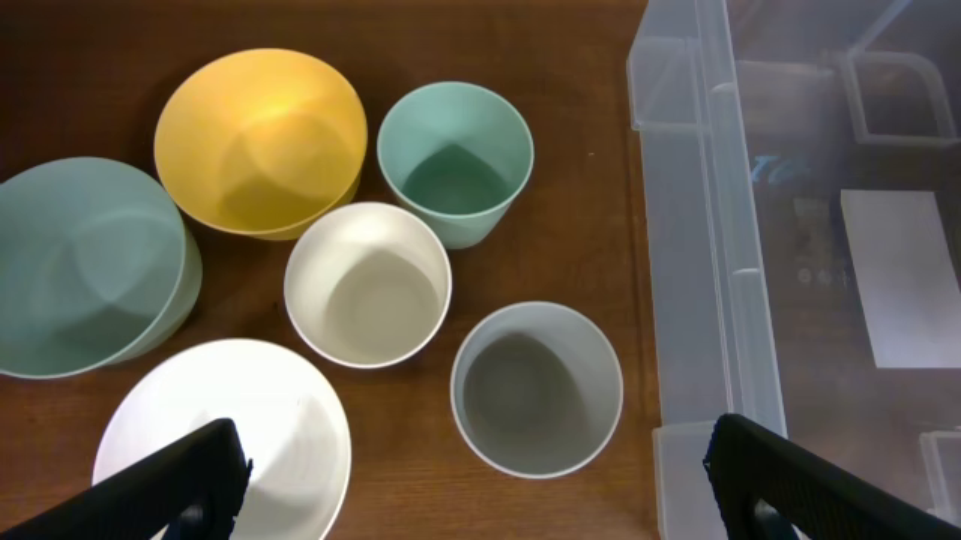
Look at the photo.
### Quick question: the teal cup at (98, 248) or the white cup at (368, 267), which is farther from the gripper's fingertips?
the teal cup

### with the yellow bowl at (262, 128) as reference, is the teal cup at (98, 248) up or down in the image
down

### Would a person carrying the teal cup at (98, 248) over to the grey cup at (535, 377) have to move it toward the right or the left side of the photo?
right

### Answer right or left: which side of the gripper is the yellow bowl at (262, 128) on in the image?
left

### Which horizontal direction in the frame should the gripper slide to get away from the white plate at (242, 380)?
right

